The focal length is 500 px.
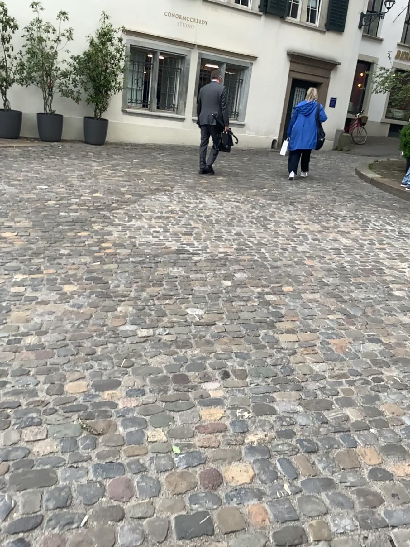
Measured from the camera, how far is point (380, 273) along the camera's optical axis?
4.16 meters

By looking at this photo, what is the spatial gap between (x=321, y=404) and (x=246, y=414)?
1.21 ft

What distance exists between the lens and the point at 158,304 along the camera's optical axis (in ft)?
10.6

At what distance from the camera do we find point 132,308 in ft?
10.3

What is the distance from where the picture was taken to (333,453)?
1990 mm

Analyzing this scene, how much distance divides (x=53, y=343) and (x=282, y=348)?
1.25 meters

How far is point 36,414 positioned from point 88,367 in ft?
1.34

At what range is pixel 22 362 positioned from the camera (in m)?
2.47

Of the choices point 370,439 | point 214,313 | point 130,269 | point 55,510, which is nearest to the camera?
point 55,510

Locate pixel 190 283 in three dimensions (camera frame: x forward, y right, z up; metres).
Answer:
(3.63, -0.10, -0.07)

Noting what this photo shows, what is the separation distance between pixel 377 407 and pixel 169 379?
0.98 metres

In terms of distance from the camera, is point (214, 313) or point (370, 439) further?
point (214, 313)

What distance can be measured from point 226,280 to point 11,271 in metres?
1.55

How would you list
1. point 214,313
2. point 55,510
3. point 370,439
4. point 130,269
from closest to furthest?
point 55,510, point 370,439, point 214,313, point 130,269

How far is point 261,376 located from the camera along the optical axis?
2500 millimetres

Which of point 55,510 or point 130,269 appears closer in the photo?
point 55,510

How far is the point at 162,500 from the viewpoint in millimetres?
1711

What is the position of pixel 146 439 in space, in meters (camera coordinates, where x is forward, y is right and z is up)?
(1.99, -0.23, -0.66)

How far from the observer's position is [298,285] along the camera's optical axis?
3.76 metres

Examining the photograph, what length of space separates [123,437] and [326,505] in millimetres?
798

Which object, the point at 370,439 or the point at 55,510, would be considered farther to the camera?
the point at 370,439

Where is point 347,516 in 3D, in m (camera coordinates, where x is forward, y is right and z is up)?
(1.71, 0.48, -0.83)

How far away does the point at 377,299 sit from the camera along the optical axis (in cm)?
361
